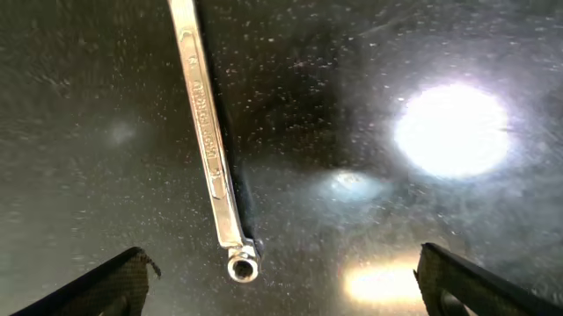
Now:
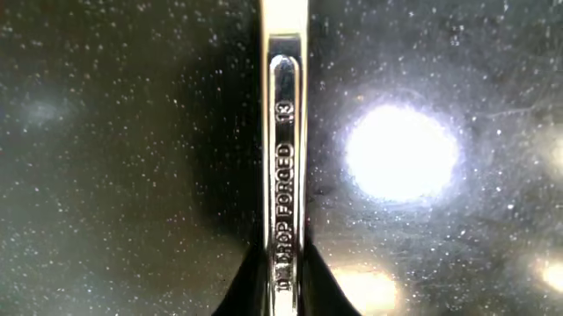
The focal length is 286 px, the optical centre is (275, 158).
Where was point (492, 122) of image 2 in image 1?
[363, 38]
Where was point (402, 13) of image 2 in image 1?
out of view
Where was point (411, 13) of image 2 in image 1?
out of view
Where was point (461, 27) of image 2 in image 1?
out of view
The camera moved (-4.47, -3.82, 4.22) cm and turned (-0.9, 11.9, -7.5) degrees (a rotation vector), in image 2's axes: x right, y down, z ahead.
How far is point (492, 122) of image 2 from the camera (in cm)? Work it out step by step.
Match in image 1: (363, 38)
Lens distortion: small
Without the rotation = (363, 38) rotated by (0.9, -11.9, 7.5) degrees = (316, 47)
Shift in x = 316 - 492 = -176 px
Pixels from centre = 316 - 275 = 41 px
Depth = (focal length * move right - pixels from centre * move ahead) / shift = (286 * (-4.47) - 41 * 4.22) / (-176) = (-1278.42 - 173.02) / (-176) = -1451.44 / (-176) = 8.2 cm
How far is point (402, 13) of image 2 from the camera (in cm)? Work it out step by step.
Match in image 1: out of view, so can't triangulate
Depth by eye ~ 7.3 cm
